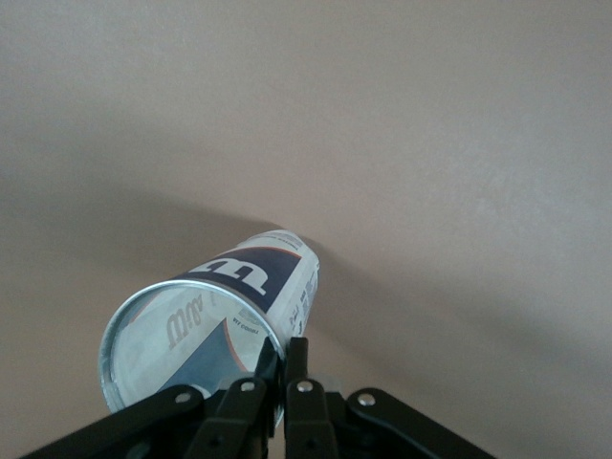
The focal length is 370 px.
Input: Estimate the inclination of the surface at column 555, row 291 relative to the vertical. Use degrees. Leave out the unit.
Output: 90
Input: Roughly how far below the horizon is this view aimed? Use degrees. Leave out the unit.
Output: 79
